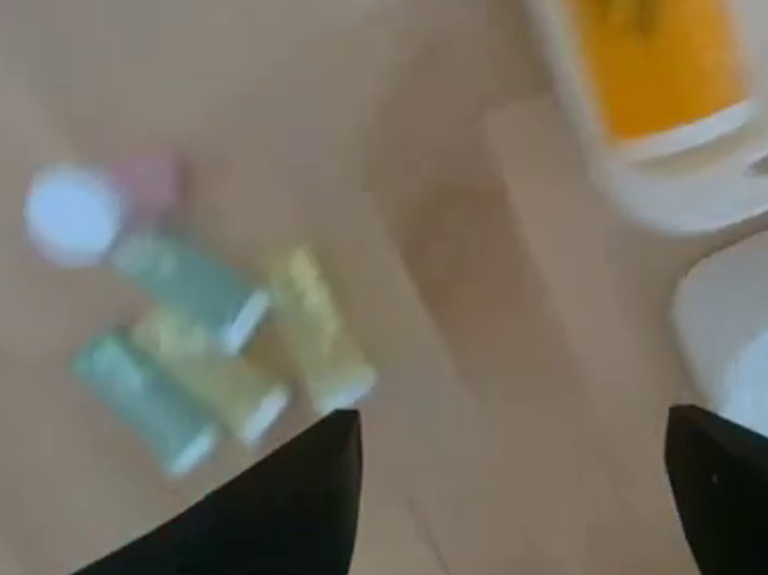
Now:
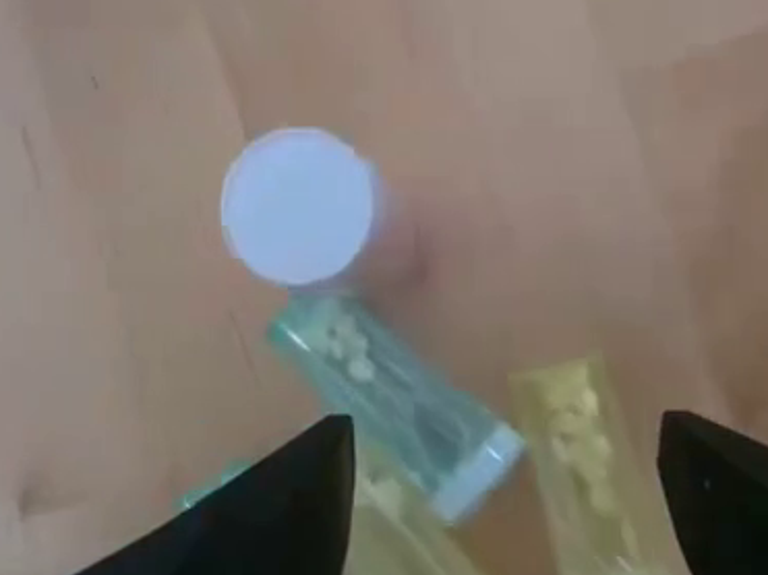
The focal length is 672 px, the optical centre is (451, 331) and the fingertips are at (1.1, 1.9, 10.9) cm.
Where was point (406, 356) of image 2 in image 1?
[192, 254]
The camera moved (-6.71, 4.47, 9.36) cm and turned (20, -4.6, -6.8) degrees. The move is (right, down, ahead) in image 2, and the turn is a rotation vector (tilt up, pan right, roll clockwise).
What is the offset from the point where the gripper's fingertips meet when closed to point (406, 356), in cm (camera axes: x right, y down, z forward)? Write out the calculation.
Match in image 1: (192, 254)
Lens distortion: small
Corrected for the turn = (192, 254) rotated by (-20, 4.6, 6.8) degrees = (246, 463)
Shift in x = 246 - 406 = -160 px
Pixels from centre = 246 - 451 = -205 px
Depth = (focal length · move right - pixels from centre · move ahead) / shift = (672 · (-6.71) - (-205) · 9.36) / (-160) = (-4509.12 - (-1918.8)) / (-160) = -2590.32 / (-160) = 16.2 cm
Right of the camera = (x - centre x) · depth / focal length = (406 - 451) · 16.2 / 672 = -1.1 cm
Down from the camera = (y - centre y) · depth / focal length = (356 - 331) · 16.2 / 672 = 0.6 cm
From the fingertips = (right, down, depth) - fingertips = (-1.1, 0.6, 16.2) - (1.1, 1.9, 10.9) = (-2.2, -1.3, 5.3) cm
Between the fingers? no
